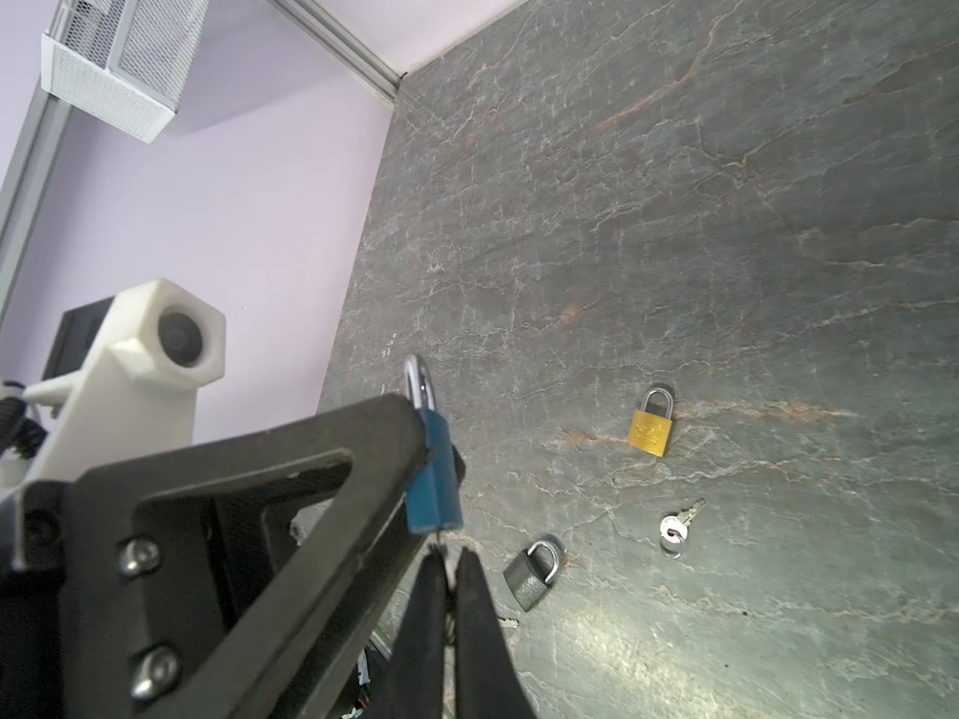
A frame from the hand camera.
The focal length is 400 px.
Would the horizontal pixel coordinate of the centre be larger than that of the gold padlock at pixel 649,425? no
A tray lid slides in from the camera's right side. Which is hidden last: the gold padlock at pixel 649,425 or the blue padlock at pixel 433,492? the blue padlock
